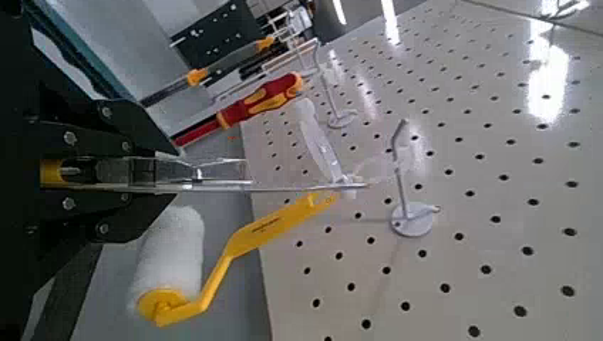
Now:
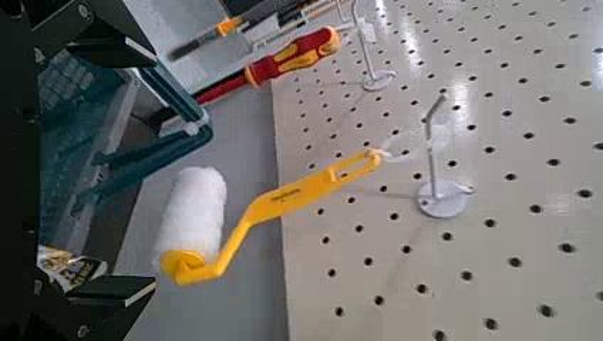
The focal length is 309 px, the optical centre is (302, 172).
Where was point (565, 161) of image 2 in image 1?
[511, 175]
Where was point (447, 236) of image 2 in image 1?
[422, 253]
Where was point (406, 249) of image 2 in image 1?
[386, 270]
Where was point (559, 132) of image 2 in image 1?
[504, 152]
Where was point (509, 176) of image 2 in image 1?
[469, 193]
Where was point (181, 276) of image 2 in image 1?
[161, 316]
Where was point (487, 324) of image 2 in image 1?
[470, 332]
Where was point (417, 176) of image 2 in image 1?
[388, 201]
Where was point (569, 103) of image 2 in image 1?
[507, 127]
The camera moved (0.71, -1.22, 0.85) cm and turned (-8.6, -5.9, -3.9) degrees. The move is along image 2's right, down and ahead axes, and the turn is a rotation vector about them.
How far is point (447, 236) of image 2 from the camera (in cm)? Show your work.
Match in image 1: (422, 253)
Lens distortion: small
Corrected for the turn = (422, 253) rotated by (8.6, 5.9, 3.9) degrees = (452, 217)
Shift in y = 217 − 236 = -19 px
Pixels from centre = 217 − 172 = 45 px
Depth = (focal length × move down − pixels from centre × move ahead) / shift = (309 × (-1.22) − 45 × 0.85) / (-19) = (-376.98 − 38.25) / (-19) = -415.23 / (-19) = 21.9 cm
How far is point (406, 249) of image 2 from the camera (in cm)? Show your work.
Match in image 1: (386, 270)
Lens distortion: small
Corrected for the turn = (386, 270) rotated by (8.6, 5.9, 3.9) degrees = (412, 230)
Shift in y = 230 − 249 = -19 px
Pixels from centre = 230 − 172 = 58 px
Depth = (focal length × move down − pixels from centre × move ahead) / shift = (309 × (-1.22) − 58 × 0.85) / (-19) = (-376.98 − 49.3) / (-19) = -426.28 / (-19) = 22.4 cm
